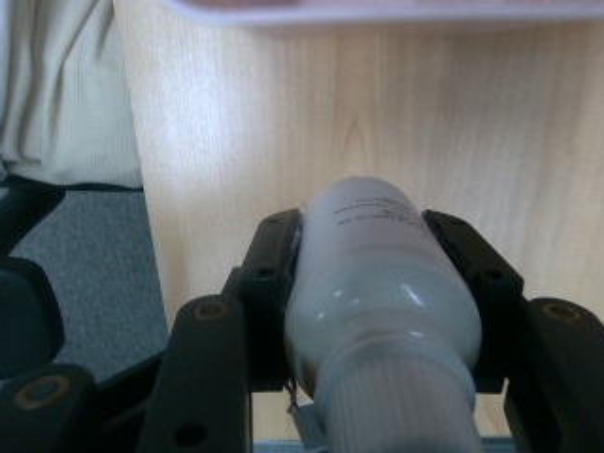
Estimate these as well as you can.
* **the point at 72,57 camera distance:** 10.1 inches
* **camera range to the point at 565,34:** 8.4 inches
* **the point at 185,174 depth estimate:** 9.8 inches
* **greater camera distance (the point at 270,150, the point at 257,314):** the point at 270,150
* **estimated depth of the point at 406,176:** 9.6 inches
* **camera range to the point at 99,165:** 11.5 inches
